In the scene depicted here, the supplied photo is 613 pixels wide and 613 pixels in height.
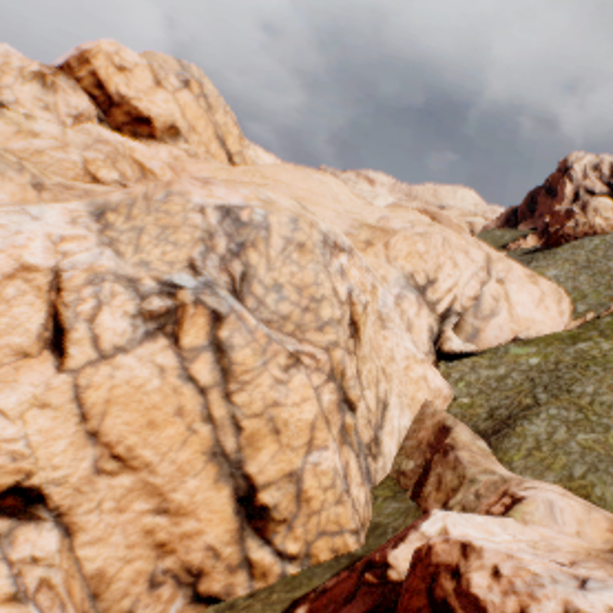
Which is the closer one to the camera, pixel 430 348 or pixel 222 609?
pixel 222 609

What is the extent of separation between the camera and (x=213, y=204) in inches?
1141

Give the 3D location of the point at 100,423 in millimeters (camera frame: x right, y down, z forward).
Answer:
(-6357, 3959, 24229)

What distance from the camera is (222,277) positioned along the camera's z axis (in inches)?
1081

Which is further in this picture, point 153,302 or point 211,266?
point 211,266

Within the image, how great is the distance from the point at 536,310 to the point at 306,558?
29.0 m

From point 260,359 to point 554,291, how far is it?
1266 inches

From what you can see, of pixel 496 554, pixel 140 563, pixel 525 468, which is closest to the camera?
pixel 496 554

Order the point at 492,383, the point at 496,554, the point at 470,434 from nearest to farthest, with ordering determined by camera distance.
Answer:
the point at 496,554
the point at 470,434
the point at 492,383

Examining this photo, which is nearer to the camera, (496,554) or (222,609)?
(496,554)

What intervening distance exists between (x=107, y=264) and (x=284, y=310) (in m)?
6.82

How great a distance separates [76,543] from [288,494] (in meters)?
7.60

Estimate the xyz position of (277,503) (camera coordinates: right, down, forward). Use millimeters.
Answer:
(-1012, 7749, 27466)

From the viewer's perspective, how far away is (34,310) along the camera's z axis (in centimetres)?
2454

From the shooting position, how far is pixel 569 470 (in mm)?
30689

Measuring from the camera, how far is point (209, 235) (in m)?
28.0

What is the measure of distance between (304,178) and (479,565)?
34.7 m

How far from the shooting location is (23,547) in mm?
22850

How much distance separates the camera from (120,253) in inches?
1056

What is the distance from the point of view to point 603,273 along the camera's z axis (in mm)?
68692

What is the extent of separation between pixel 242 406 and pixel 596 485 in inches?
633

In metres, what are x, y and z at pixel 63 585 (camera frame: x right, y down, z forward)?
(-7.26, 8.68, 22.64)

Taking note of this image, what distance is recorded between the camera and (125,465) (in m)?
24.7
